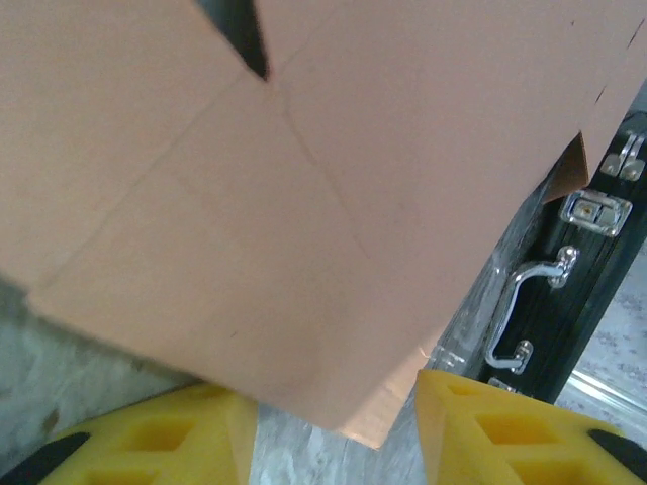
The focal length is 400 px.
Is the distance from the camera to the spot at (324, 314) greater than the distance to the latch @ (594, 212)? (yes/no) no
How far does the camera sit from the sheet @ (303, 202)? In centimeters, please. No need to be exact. Roughly 8 centimeters from the viewpoint.
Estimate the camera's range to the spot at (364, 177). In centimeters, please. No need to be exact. Somewhere near 9 centimeters.
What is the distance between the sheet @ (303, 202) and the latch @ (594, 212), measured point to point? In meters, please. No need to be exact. They're about 0.27 meters apart.
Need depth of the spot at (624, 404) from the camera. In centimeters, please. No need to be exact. 76 centimeters or so.
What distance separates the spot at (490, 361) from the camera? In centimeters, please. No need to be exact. 34 centimeters.
